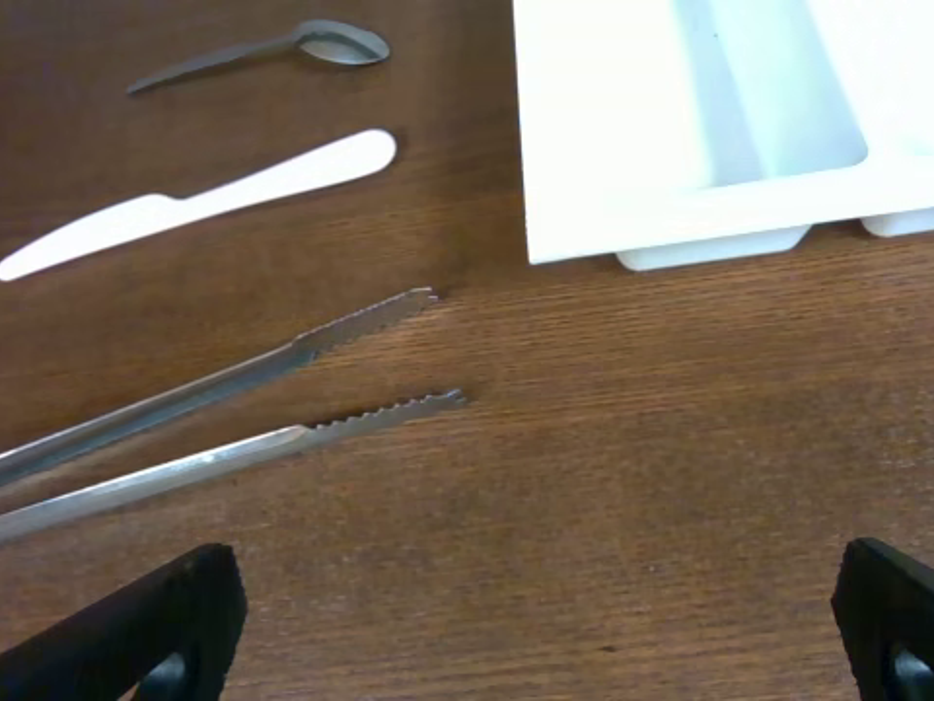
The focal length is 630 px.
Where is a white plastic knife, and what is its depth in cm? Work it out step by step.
Pixel: (357, 156)
Endpoints: (4, 259), (396, 144)
Apparent size = sqrt((396 - 4)^2 + (259 - 144)^2) = 409 px
Actual size ≈ 17.4 cm
Distance = focal length * actual size / apparent size = 630 * 17.4 / 409 = 26.8 cm
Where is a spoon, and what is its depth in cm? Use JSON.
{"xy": [343, 45], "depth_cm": 28.8}
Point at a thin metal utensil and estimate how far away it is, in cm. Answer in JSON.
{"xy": [292, 439], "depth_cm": 20.3}
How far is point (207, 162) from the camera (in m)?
0.273
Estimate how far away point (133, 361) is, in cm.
23.0
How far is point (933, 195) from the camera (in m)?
0.161
